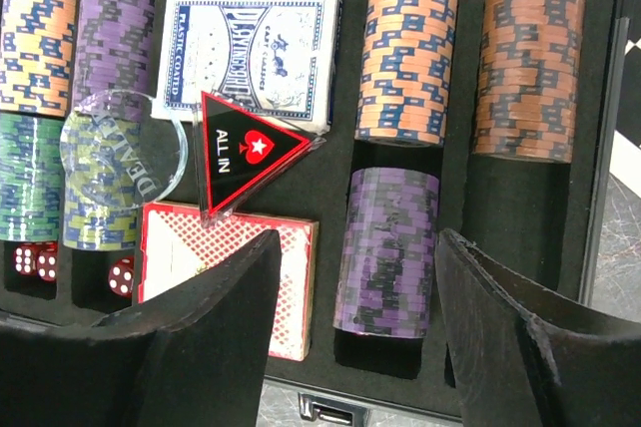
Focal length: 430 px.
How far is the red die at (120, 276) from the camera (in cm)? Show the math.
Real size ≈ 2.0 cm
Edges: (120, 259), (120, 295)
Size in the image = 295 - 259 = 36 px
Depth = focal length × real size / size in the image = 430 × 2.0 / 36 = 23.9 cm
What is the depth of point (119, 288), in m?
0.237
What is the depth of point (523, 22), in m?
0.165
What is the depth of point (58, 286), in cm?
24.2
